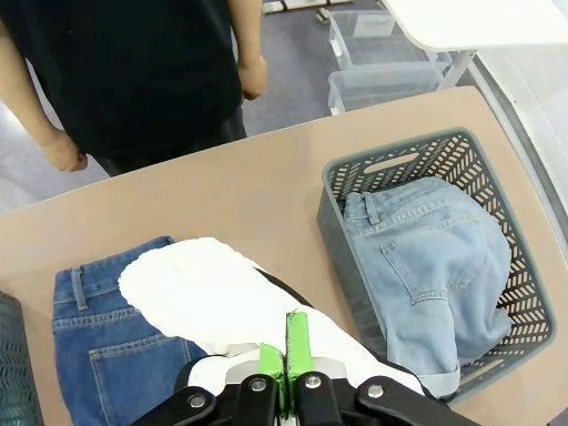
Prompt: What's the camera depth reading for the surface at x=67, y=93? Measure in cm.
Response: About 51.9 centimeters

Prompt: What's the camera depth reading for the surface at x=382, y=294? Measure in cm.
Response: About 43.8 centimeters

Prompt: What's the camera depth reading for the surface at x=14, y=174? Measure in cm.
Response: About 143.4 centimeters

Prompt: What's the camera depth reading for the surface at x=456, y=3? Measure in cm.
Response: About 78.0 centimeters

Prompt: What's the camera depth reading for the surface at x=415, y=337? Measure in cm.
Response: About 38.3 centimeters

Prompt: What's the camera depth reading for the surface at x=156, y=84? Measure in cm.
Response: About 56.2 centimeters

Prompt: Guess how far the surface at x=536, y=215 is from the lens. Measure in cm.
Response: About 59.0 centimeters

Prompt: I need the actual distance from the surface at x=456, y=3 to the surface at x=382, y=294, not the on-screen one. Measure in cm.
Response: About 72.9 centimeters

